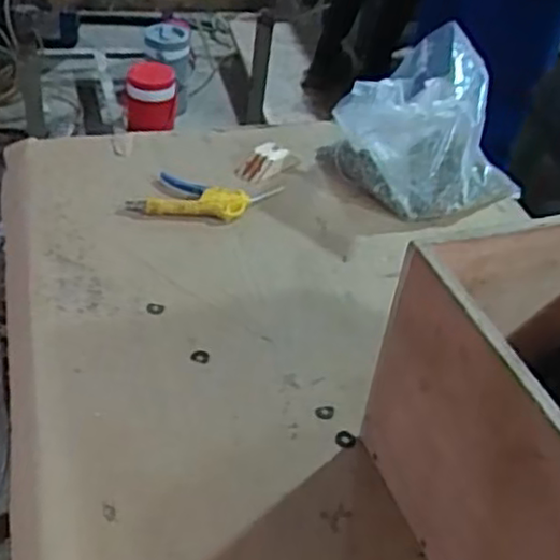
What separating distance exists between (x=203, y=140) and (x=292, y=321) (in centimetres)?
37.0

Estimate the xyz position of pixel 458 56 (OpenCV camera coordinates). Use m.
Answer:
(0.227, -0.284, 0.981)

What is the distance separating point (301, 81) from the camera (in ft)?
8.992

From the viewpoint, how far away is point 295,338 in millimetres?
821

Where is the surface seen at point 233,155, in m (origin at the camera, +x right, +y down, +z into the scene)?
(-0.064, -0.174, 1.074)

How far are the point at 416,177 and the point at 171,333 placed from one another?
380 mm

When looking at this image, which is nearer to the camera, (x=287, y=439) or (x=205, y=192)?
(x=287, y=439)

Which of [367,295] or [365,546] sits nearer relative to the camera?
[365,546]

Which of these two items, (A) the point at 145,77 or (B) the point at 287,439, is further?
(A) the point at 145,77

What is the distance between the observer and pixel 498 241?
0.593 metres

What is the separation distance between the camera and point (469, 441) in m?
0.540

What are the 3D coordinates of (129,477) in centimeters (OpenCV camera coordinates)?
(-13.2, 17.4, 65.9)

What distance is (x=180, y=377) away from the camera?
76.5 centimetres

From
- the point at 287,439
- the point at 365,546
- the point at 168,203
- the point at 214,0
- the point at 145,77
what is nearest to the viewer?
the point at 365,546

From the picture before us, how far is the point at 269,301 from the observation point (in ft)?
2.818

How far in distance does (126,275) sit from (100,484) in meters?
0.287

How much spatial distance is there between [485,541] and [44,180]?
2.384ft

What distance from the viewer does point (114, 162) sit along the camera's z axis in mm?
1063

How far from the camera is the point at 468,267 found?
59.6cm

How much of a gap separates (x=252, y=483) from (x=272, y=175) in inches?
19.30

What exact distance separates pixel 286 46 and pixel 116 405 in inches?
91.22

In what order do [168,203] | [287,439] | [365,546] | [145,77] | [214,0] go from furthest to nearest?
[145,77] → [214,0] → [168,203] → [287,439] → [365,546]

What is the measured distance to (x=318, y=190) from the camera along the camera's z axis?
1.036m
